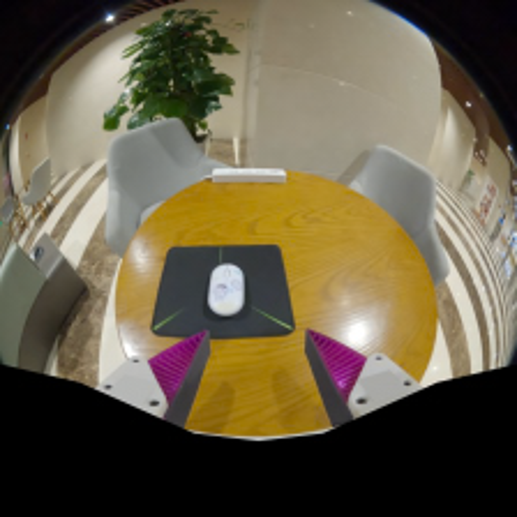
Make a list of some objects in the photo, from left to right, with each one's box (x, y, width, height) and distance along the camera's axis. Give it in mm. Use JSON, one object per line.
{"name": "gray chair", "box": [106, 118, 122, 138], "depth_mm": 897}
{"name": "black mouse pad", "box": [150, 245, 145, 94], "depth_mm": 327}
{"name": "white computer mouse", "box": [208, 263, 37, 53], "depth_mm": 323}
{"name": "white power strip", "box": [212, 168, 74, 14], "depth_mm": 594}
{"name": "gray chair", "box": [349, 145, 101, 139], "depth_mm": 921}

